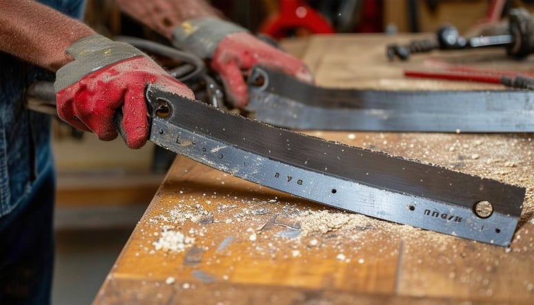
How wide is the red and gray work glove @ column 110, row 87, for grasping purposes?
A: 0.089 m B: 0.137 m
A

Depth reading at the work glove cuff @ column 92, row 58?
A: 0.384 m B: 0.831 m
B

